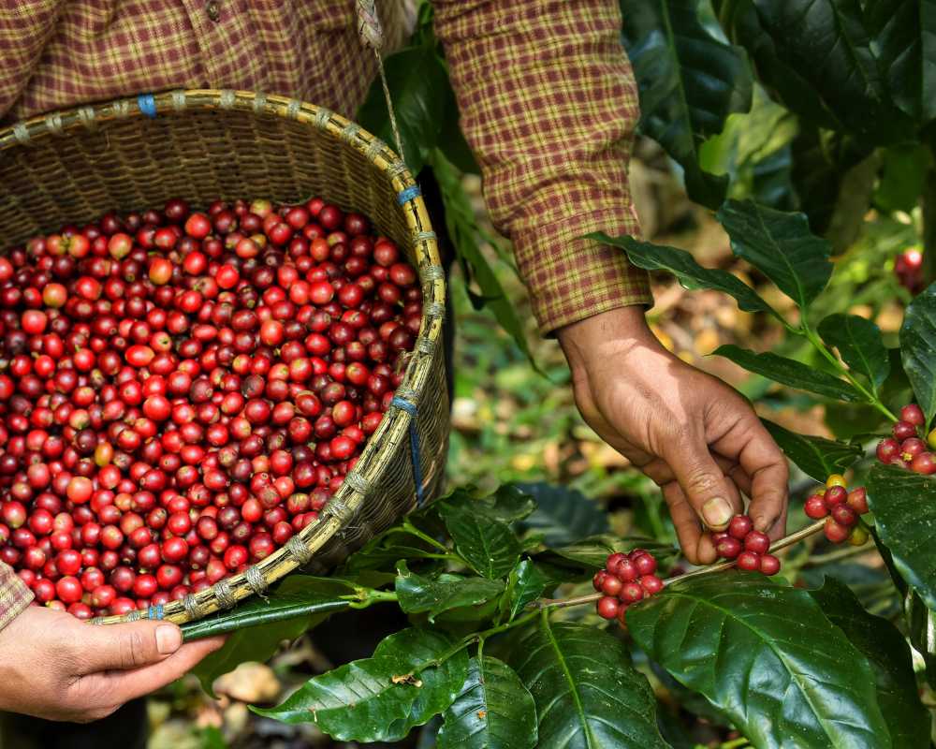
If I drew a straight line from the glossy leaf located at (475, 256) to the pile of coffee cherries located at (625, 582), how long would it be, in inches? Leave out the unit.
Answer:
11.1
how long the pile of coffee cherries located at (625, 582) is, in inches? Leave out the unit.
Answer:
1.5
